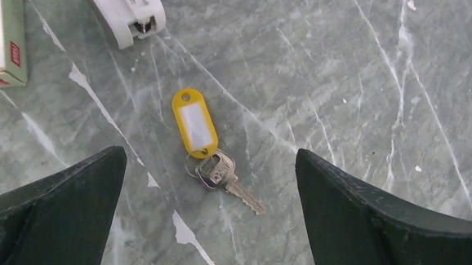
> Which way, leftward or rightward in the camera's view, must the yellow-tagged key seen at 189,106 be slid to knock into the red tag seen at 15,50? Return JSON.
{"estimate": "leftward"}
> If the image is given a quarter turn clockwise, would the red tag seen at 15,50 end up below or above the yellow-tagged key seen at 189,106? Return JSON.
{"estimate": "above"}
